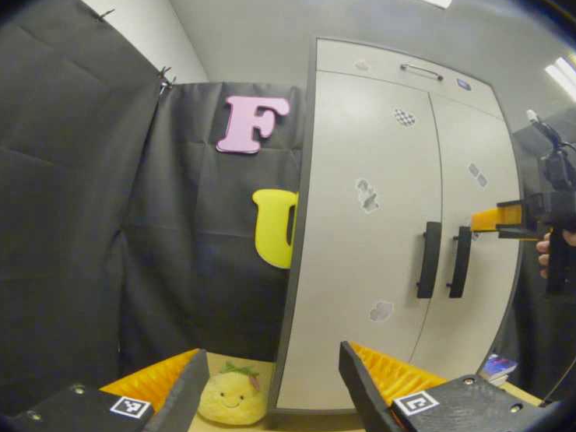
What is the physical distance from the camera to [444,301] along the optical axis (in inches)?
16.00

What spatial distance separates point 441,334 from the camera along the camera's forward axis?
0.400 meters

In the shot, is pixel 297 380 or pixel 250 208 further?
pixel 250 208

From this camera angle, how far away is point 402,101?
0.462 meters

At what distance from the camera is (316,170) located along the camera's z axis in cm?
44.3

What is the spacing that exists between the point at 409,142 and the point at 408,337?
1.447 ft

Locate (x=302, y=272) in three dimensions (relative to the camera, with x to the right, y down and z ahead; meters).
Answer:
(0.026, 0.110, 0.420)

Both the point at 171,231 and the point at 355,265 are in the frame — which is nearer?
the point at 355,265

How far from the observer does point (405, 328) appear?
40.0cm

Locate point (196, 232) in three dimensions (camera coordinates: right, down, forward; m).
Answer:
(-0.357, 0.072, 0.925)

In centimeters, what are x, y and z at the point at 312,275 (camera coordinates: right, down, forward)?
(4.3, 11.6, 41.9)

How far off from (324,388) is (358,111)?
64.5 cm

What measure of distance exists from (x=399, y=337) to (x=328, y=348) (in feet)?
0.472

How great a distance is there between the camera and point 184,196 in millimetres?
944

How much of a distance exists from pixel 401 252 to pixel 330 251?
134 mm

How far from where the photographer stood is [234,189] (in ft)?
3.170

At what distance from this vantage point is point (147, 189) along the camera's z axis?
924 millimetres

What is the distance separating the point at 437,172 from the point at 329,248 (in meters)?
0.289

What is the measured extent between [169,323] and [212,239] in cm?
45.4

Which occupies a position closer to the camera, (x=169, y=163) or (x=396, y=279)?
(x=396, y=279)

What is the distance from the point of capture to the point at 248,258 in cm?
92.5
